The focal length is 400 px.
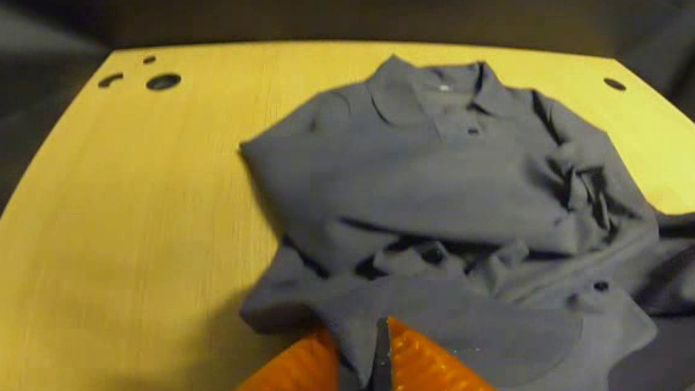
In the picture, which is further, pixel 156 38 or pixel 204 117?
pixel 156 38

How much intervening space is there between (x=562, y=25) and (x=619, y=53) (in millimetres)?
240

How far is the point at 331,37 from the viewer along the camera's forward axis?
626mm

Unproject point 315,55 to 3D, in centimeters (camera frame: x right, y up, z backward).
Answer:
(-5.5, 26.1, -60.7)

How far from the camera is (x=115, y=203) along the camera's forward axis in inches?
13.79

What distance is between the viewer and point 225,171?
397 mm

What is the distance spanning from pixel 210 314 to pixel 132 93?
408 millimetres

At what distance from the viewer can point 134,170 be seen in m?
0.389

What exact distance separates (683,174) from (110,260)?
0.782 meters

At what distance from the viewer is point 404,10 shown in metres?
0.582

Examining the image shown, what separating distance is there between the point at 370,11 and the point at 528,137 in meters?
0.349

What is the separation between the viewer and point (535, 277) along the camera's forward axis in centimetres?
28.2

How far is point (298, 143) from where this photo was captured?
0.404 metres

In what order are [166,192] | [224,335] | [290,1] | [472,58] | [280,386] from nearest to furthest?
[280,386] < [224,335] < [166,192] < [290,1] < [472,58]

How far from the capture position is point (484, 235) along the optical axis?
29.1 centimetres

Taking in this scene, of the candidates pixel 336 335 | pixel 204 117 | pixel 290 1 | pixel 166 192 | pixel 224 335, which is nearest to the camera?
pixel 336 335

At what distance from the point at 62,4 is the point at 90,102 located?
211 mm

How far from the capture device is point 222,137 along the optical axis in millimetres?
441

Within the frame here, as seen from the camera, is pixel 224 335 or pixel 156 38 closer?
pixel 224 335

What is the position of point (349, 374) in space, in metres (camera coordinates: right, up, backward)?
(0.000, -0.060, -0.104)

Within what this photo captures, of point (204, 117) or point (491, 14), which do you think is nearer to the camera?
point (204, 117)

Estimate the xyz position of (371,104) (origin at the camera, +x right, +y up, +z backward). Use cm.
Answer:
(3.2, 13.8, -51.1)

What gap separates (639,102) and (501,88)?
0.353 meters
